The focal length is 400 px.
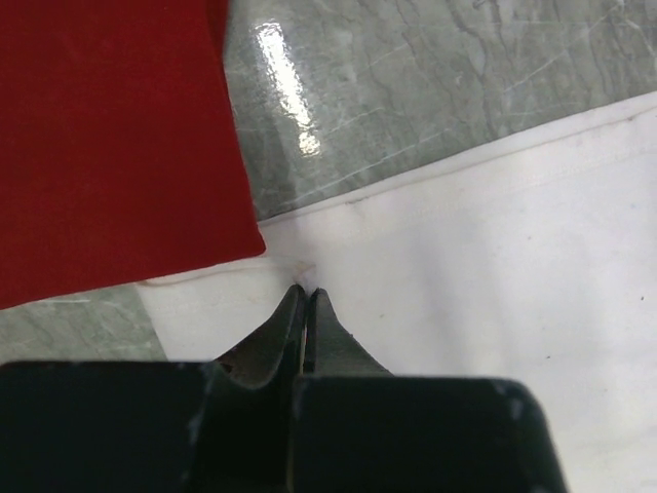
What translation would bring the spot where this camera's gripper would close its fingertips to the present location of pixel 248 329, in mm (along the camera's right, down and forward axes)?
(-34, 23, 56)

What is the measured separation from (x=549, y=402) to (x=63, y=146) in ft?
0.927

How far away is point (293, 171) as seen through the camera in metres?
0.188

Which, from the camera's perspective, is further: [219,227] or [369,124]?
[369,124]

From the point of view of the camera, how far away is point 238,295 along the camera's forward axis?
0.655ft

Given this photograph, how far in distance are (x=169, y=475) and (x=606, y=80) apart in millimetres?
249

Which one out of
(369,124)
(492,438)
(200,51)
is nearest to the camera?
(492,438)

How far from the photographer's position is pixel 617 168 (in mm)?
212

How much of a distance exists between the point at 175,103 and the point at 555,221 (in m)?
0.195

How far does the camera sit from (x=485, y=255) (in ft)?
0.701

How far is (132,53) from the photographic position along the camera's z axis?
12.9 centimetres

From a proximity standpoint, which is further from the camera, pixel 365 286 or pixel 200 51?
pixel 365 286

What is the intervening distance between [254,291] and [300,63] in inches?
4.27

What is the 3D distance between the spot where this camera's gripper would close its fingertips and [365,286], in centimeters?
6.4

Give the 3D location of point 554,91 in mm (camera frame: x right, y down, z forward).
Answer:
(113, -78, 197)

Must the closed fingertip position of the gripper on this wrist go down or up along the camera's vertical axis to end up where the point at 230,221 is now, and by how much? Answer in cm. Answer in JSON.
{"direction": "up", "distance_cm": 2.8}

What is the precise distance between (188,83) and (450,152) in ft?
0.409

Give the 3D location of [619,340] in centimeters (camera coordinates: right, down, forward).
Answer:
(17.8, 5.6, 24.2)

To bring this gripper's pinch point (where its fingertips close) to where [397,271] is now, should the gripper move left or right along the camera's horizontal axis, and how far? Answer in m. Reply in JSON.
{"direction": "right", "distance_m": 0.043}

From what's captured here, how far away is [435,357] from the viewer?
22.5 centimetres

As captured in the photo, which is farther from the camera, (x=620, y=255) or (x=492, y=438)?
(x=620, y=255)

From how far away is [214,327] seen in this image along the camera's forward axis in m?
0.202

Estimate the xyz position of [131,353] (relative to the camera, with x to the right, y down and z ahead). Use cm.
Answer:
(-9.8, 5.2, 20.0)

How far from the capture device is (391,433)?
0.031 metres

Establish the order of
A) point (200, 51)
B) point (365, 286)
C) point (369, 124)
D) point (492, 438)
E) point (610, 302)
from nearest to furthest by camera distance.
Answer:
point (492, 438) → point (200, 51) → point (369, 124) → point (365, 286) → point (610, 302)

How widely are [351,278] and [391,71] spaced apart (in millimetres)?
101

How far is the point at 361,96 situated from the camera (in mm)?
184
